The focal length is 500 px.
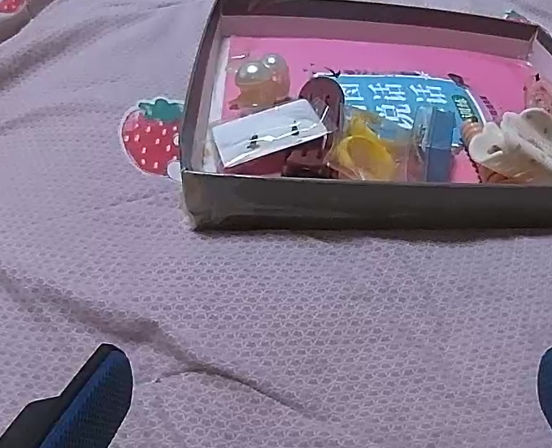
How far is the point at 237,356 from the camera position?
210 millimetres

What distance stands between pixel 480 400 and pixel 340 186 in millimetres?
121

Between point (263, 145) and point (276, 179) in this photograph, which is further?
point (263, 145)

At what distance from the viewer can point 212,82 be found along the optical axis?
351mm

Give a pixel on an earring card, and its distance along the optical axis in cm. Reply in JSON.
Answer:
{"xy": [268, 131], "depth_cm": 29.6}

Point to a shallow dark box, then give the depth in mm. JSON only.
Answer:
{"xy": [414, 206], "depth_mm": 253}

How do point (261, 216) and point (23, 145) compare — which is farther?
point (23, 145)

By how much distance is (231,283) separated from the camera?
236mm

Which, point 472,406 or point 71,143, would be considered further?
point 71,143

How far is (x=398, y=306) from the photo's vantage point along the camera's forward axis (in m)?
0.23

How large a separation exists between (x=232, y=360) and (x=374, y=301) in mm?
73

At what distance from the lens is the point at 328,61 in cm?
38.7

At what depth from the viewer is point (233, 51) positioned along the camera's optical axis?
0.39 meters

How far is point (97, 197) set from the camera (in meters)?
0.27

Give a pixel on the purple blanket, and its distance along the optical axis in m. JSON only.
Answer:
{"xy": [251, 330], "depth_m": 0.219}

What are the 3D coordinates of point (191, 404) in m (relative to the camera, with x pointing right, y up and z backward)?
(-0.036, -0.074, -0.195)

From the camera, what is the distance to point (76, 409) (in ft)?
0.29

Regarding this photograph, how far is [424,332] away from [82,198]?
7.71 inches

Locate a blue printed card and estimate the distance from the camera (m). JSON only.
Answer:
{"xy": [397, 97], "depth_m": 0.350}

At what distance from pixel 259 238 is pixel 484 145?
133mm

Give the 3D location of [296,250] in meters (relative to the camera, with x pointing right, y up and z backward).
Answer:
(0.010, -0.013, -0.252)
